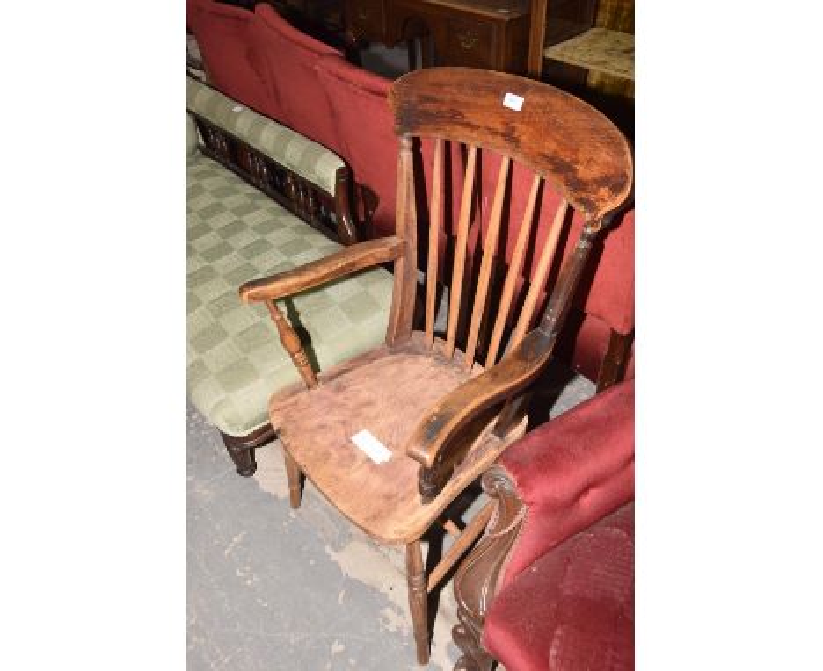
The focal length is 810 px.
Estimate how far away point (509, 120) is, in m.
1.660
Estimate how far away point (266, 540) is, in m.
2.252
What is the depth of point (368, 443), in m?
1.836
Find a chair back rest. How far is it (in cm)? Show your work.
Location: (528, 153)
Edges: (486, 367), (517, 79)
Size in the image = √((517 − 486)² + (367 − 79)²) = 290 px
Real size ≈ 60.0 cm
Distance = focal length × real size / size in the image = 810 × 60.0 / 290 = 167.6 cm
